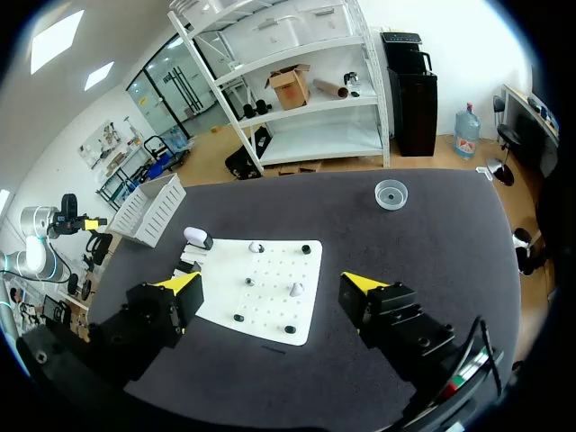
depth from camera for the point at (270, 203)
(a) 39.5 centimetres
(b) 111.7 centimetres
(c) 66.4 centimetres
a
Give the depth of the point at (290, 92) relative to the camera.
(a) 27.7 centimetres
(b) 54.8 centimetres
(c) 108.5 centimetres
c
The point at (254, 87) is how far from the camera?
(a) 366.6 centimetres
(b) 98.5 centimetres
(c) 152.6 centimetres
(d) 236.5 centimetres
c
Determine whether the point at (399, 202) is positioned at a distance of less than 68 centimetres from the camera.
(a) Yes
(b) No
a
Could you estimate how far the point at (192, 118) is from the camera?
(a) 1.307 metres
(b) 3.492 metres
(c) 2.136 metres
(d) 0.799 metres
b
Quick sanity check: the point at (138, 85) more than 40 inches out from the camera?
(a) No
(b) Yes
b
